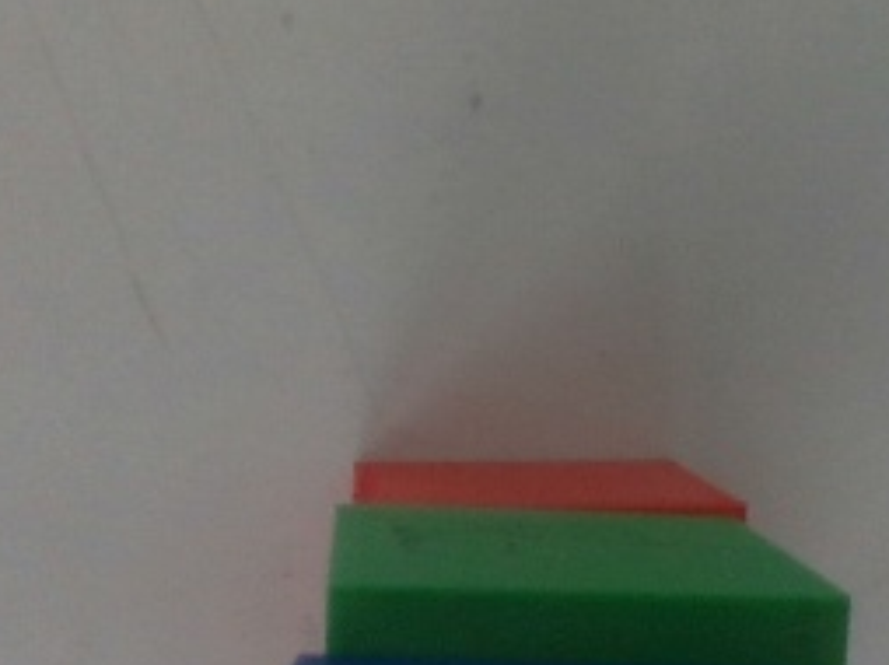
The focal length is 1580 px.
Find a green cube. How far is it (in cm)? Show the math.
Position in the image: (470, 586)
Edges: (329, 579), (843, 598)
Apparent size = sqrt((843 - 329)^2 + (598 - 579)^2) = 514 px
True size ≈ 5.5 cm
Distance = focal length * true size / apparent size = 1580 * 5.5 / 514 = 16.9 cm
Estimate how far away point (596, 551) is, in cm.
18.8
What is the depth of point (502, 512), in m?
0.21
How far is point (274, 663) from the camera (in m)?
0.25
